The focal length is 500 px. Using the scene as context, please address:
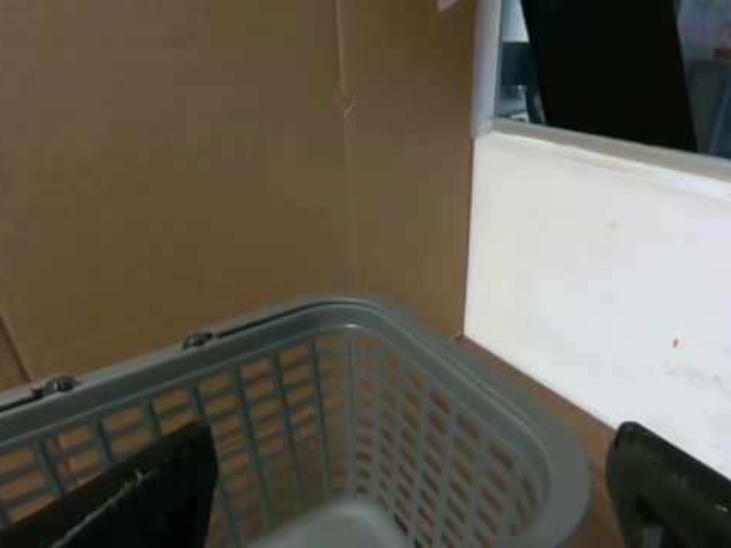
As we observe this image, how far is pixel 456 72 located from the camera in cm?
66.6

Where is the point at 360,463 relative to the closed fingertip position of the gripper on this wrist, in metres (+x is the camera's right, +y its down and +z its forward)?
(-0.012, 0.167, 0.431)

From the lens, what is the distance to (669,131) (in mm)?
536

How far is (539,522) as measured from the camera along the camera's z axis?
9.82 inches

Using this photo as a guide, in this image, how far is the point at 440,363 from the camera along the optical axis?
1.253 feet

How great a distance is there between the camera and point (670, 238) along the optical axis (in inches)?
20.92

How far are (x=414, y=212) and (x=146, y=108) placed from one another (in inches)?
14.45

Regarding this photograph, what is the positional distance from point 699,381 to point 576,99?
37.9cm

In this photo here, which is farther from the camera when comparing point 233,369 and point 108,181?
point 108,181

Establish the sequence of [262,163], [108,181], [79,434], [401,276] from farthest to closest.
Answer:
[401,276]
[262,163]
[108,181]
[79,434]

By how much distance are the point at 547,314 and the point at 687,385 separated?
0.205 metres

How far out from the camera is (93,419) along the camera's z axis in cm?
38.5

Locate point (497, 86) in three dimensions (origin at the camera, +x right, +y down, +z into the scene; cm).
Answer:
(19.1, -27.2, 70.0)

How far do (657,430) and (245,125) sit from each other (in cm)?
62.4

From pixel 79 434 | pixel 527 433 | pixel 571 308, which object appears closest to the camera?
pixel 527 433

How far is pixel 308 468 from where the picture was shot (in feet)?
1.685

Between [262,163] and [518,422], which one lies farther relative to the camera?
[262,163]

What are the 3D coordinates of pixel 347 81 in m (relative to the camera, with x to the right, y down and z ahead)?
(-0.019, -0.225, 0.581)

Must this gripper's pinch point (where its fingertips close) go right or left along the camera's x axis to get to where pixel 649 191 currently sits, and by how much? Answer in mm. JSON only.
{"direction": "right", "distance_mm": 318}

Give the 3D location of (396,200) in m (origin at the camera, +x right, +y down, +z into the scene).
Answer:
(0.045, -0.102, 0.685)

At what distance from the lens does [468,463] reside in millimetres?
372

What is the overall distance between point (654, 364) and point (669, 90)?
0.327 m

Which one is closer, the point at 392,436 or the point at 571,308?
the point at 392,436

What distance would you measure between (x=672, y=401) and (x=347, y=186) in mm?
487

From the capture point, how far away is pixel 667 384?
1.904 ft

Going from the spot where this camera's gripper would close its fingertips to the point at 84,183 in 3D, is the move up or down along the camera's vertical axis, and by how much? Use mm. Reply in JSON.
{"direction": "up", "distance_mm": 116}

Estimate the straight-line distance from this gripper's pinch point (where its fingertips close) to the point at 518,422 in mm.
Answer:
251
